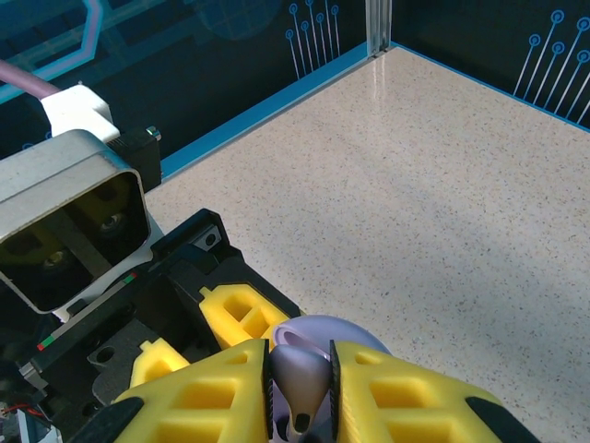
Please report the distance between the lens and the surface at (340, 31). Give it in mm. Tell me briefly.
Estimated at 754mm.
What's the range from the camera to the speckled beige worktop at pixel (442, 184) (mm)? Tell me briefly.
I'd estimate 527mm.
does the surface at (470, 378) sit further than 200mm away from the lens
Yep.
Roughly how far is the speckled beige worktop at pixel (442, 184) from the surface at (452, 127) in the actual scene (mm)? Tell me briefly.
That's roughly 126mm.
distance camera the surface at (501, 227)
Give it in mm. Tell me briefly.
It's 469mm away.
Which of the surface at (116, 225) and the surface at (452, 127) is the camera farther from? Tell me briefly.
I think the surface at (452, 127).
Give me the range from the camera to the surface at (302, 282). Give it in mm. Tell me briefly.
The depth is 473mm.
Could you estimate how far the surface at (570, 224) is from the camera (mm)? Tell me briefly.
It's roughly 455mm from the lens.
